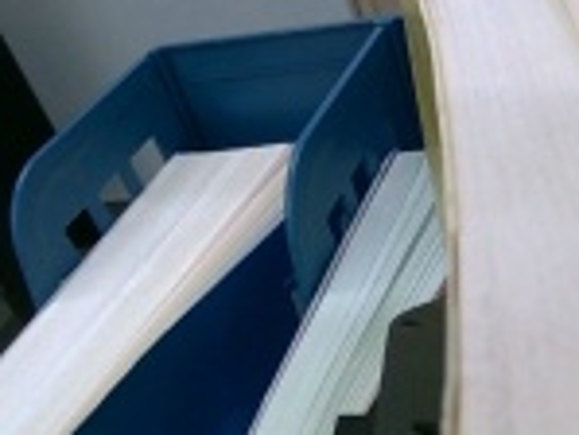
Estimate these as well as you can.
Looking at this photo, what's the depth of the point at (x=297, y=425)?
Close to 16.5 centimeters.

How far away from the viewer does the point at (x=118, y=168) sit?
Around 27.3 centimeters.

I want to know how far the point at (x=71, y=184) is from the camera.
The point at (x=71, y=184) sits about 25.6 centimeters away.

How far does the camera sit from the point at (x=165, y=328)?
The camera is 21.2 centimeters from the point at (x=165, y=328).

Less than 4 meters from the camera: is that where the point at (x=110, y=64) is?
Yep.

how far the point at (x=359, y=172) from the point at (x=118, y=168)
Approximately 8.1 centimeters.

